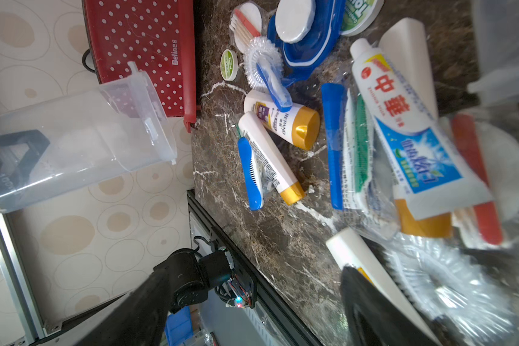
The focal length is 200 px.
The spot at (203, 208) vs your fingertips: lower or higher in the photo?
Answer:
Higher
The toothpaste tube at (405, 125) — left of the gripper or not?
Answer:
No
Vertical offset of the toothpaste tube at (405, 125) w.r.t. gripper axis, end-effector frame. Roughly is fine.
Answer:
Up 2 inches
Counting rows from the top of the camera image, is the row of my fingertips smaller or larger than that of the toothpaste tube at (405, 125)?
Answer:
Larger
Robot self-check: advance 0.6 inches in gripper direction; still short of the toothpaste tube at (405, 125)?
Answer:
Yes
